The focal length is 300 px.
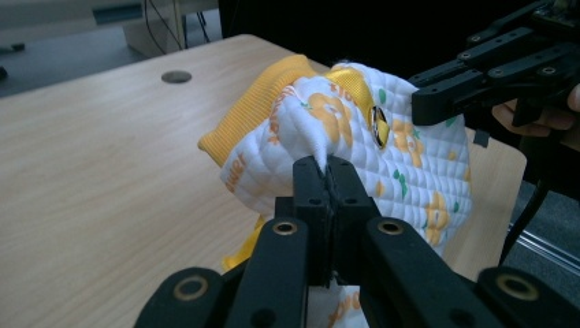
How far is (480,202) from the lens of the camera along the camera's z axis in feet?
1.14

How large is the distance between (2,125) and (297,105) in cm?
43.4

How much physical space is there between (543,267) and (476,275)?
1.12 metres

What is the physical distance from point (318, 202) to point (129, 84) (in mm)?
482

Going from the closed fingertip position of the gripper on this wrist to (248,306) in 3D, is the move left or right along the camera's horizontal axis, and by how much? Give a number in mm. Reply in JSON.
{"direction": "left", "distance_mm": 16}

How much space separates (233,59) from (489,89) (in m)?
0.49

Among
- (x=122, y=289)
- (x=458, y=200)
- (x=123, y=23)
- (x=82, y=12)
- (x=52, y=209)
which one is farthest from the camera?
(x=123, y=23)

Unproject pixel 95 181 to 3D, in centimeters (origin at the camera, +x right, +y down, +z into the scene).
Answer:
(-20.6, 1.8, 31.1)

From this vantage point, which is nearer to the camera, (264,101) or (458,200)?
(264,101)

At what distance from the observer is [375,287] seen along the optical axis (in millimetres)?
69

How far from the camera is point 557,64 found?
161mm

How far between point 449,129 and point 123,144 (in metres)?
0.35

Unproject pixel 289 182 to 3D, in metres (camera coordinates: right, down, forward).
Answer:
(0.000, 0.007, 0.121)

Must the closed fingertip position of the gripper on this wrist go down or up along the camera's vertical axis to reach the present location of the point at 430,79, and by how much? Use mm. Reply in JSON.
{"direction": "up", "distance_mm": 59}

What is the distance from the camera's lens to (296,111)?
0.366 ft

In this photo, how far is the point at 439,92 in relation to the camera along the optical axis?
16.6 centimetres

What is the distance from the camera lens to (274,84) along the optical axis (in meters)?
0.15

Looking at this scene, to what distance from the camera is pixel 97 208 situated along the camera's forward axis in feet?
0.94

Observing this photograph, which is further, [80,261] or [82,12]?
[82,12]

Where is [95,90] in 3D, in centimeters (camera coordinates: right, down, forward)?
(-29.0, -10.9, 43.8)

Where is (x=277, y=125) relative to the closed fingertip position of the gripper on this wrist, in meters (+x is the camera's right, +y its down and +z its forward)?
(-0.015, -0.023, 0.002)

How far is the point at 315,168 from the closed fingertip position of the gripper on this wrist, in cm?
2.0

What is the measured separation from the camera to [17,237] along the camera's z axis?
256 millimetres

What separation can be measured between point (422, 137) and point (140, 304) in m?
0.24

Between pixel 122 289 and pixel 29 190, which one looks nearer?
pixel 122 289

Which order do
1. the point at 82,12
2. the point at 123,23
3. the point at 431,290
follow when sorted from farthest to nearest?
1. the point at 123,23
2. the point at 82,12
3. the point at 431,290

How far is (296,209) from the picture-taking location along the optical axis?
7.5cm
